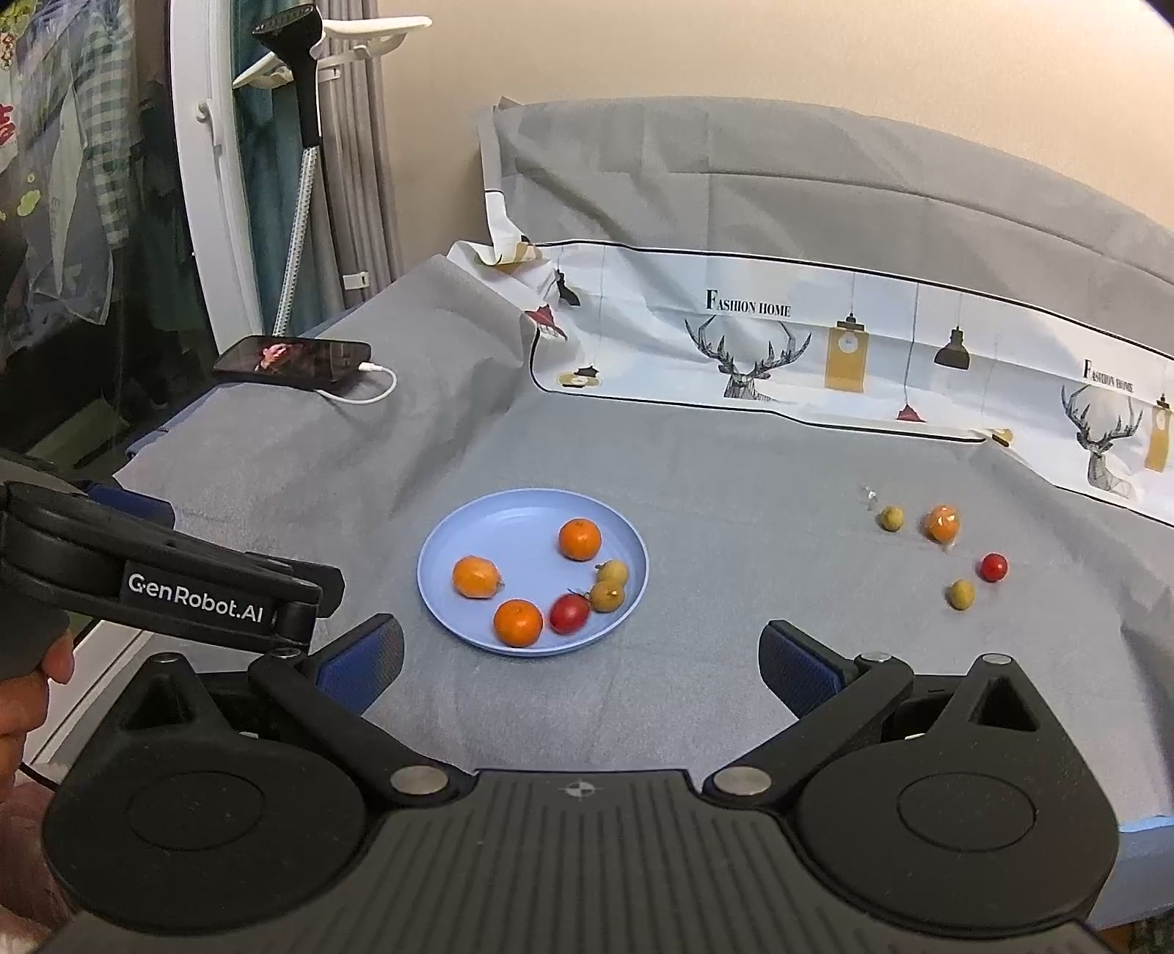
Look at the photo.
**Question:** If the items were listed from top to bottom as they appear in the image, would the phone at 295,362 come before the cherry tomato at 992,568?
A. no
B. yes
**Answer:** B

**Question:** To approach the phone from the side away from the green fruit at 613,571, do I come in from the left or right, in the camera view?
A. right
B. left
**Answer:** B

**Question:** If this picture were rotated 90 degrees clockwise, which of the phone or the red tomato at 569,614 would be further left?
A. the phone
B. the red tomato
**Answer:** B

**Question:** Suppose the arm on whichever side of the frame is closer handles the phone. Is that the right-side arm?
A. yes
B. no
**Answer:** B

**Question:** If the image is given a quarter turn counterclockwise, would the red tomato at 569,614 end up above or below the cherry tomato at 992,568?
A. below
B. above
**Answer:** A

